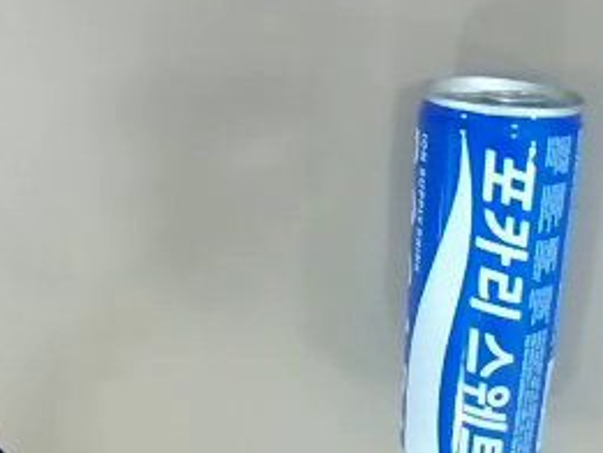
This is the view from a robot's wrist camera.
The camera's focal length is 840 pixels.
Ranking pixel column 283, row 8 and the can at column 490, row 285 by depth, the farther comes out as pixel column 283, row 8.
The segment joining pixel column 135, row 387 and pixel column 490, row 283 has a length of 0.19 meters.
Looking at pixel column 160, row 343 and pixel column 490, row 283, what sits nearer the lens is pixel column 490, row 283.
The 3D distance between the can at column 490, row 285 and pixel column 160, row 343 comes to 0.17 meters.
